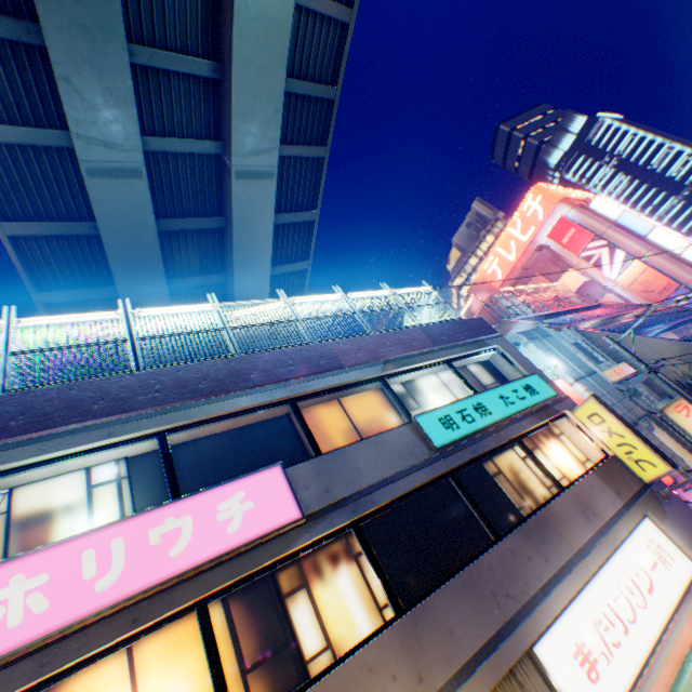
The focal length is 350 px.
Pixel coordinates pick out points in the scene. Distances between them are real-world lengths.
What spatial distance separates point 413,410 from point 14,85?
16839 millimetres

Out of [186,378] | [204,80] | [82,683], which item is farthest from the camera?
[204,80]

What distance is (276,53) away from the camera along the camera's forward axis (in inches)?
513

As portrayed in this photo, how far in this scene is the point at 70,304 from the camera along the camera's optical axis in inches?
690

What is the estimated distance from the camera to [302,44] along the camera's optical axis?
14.7 m

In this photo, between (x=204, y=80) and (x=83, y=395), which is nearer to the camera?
(x=83, y=395)

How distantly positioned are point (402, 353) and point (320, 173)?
1338 centimetres

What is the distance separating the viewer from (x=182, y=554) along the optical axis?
5141mm

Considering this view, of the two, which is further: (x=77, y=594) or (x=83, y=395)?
(x=83, y=395)

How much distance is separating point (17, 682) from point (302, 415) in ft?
17.4

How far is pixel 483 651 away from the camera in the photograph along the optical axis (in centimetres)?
551

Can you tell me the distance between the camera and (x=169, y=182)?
15.7 meters

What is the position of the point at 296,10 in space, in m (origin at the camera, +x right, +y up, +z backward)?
(-1.96, 13.36, -13.77)

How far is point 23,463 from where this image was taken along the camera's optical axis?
5.57m

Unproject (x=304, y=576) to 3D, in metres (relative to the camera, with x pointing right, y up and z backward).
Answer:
(-0.73, -4.04, -6.06)

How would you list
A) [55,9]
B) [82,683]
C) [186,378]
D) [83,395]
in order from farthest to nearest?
1. [55,9]
2. [186,378]
3. [83,395]
4. [82,683]

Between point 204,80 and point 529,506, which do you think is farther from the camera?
point 204,80

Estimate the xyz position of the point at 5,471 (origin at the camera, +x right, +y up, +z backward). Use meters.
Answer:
(-5.36, -1.99, -5.45)

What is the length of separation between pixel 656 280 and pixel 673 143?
61.5 meters

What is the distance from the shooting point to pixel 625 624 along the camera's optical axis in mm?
6625

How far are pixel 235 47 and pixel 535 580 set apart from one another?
17.8 m

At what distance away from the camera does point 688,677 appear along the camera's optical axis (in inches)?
242

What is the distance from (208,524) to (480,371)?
32.0ft
